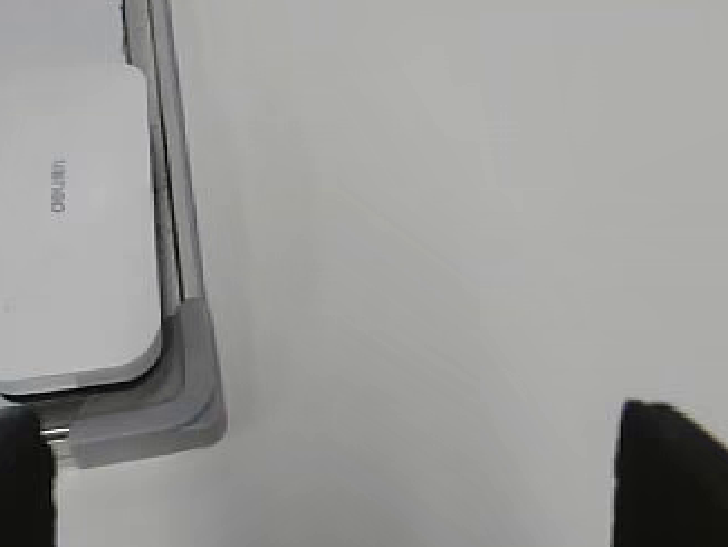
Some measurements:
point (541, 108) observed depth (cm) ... 44.2
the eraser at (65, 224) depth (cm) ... 35.9
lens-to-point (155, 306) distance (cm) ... 34.1
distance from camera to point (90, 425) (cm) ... 33.9
